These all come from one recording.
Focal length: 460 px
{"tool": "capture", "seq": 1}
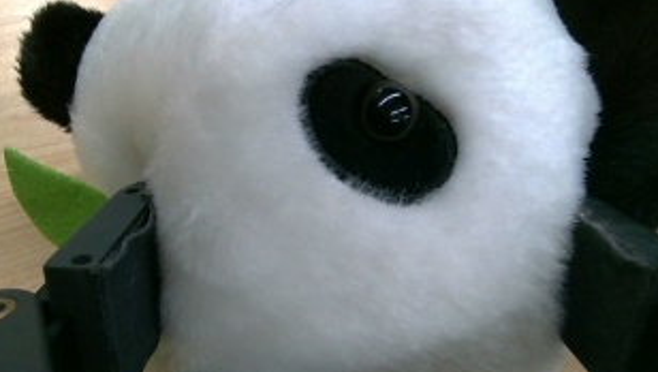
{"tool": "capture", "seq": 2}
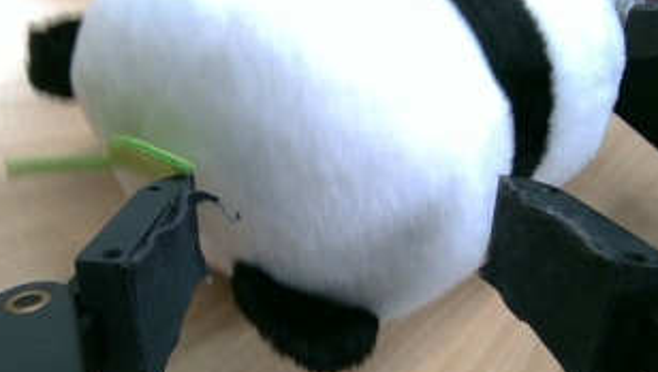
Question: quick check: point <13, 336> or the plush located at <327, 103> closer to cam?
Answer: Point <13, 336>

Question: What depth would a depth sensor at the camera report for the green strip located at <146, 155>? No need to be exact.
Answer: 123 mm

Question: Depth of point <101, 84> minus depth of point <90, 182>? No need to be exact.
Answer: -54 mm

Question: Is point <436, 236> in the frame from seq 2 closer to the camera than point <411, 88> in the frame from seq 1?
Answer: No

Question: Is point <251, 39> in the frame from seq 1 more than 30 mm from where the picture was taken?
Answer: Yes

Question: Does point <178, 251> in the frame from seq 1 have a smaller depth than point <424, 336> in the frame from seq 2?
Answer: Yes

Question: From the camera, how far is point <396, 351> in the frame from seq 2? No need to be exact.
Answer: 192 mm

